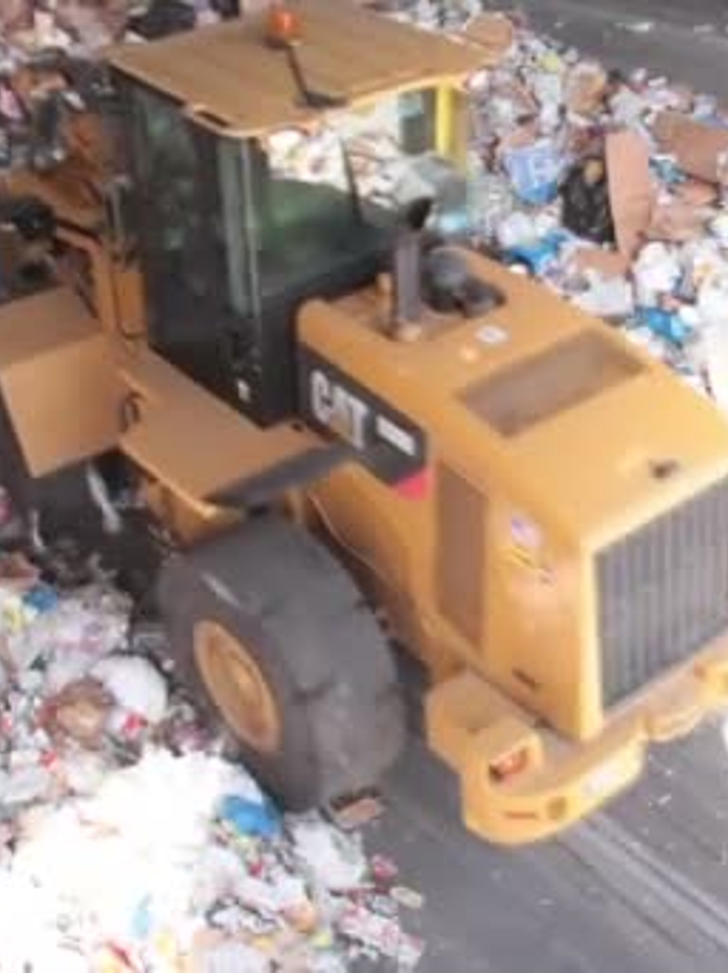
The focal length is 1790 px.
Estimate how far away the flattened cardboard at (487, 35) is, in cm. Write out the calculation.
Edge pixels: (468, 20), (509, 49)
Real size ~ 23.5 cm
Size in pixels = sqrt((509 - 468)**2 + (49 - 20)**2) = 50 px
Distance from the camera = focal length * real size / size in pixels = 1790 * 23.5 / 50 = 841.3 cm
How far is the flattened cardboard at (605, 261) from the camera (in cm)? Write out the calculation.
Edge pixels: (573, 257), (629, 266)
Real size ~ 21.5 cm
Size in pixels = sqrt((629 - 573)**2 + (266 - 257)**2) = 57 px
Distance from the camera = focal length * real size / size in pixels = 1790 * 21.5 / 57 = 675.2 cm
